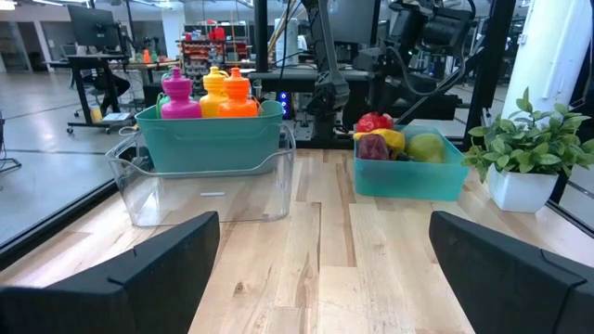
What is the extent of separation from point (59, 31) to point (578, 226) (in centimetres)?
646.4

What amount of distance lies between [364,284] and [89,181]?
10.100 ft

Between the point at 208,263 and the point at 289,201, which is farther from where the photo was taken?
the point at 289,201

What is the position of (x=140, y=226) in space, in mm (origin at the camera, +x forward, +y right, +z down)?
(427, -227, 81)

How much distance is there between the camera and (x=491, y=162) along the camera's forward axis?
44.1 cm

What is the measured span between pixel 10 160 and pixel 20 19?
3008 millimetres

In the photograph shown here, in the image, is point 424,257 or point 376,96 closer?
point 424,257

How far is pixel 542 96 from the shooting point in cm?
367.4

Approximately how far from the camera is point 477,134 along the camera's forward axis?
1.504ft

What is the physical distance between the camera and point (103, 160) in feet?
10.296

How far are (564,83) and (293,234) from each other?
14.994 ft

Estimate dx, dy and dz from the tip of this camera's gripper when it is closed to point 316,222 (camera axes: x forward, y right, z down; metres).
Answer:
(0.329, 0.015, 0.057)

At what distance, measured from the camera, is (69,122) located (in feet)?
12.944

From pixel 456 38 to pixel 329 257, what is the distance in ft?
1.429

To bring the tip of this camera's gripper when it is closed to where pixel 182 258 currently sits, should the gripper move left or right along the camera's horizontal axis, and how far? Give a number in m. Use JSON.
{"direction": "left", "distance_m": 0.041}

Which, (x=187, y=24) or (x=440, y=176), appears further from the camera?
(x=187, y=24)

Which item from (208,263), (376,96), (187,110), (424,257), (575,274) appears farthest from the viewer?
(376,96)

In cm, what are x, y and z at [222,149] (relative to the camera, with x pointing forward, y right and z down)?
(56.5, -14.5, -3.8)

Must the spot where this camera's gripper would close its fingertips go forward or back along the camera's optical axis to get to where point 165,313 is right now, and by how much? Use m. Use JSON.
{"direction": "back", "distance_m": 0.038}

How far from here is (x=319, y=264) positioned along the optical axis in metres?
0.351

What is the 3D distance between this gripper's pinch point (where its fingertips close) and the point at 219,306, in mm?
235

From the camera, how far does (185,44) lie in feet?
13.953

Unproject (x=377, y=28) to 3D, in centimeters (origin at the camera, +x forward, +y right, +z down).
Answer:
(88.1, 22.9, -41.7)

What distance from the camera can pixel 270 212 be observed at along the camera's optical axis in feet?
1.512

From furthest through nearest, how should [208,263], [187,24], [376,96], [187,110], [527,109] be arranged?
[187,24] → [376,96] → [187,110] → [527,109] → [208,263]

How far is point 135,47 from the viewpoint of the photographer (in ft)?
12.226

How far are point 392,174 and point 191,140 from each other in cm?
35.7
